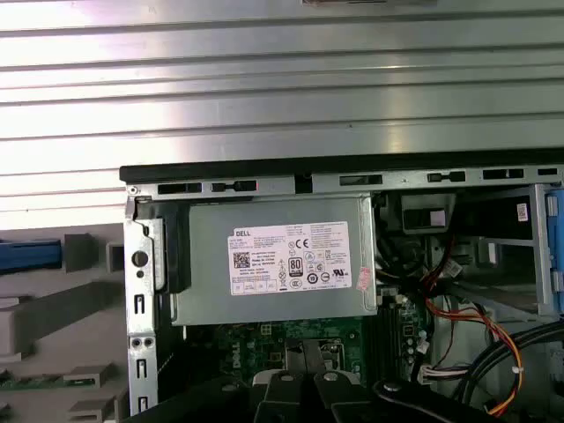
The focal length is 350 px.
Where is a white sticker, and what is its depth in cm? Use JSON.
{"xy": [291, 257], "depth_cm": 22.3}
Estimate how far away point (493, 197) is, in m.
0.273
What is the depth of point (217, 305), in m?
0.220
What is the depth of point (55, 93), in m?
0.380
